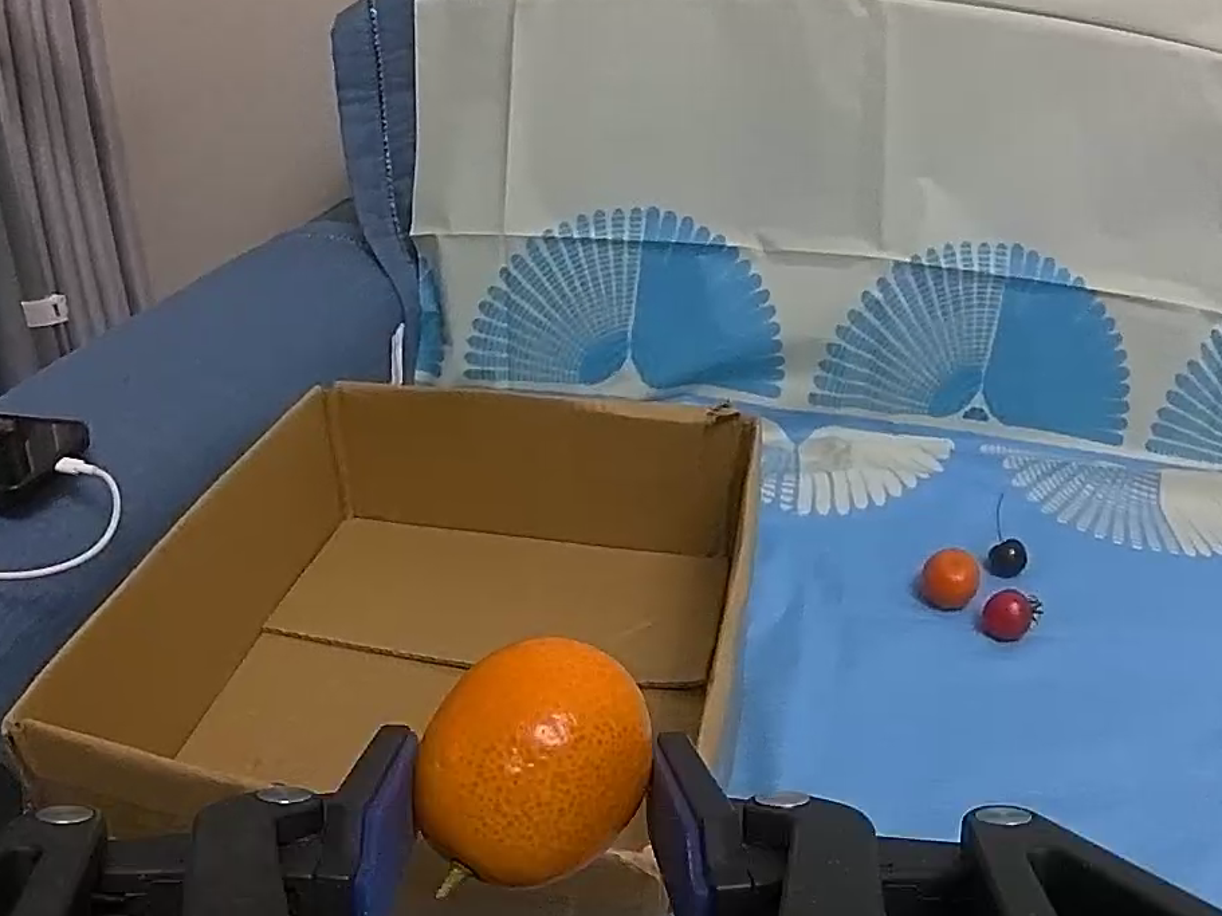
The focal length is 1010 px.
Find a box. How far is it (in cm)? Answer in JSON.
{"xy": [392, 535], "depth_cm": 66.2}
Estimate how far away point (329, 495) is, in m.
0.657
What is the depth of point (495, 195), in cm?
81.9
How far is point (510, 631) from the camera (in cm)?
57.9
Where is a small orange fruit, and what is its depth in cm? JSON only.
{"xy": [533, 759], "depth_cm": 12.5}
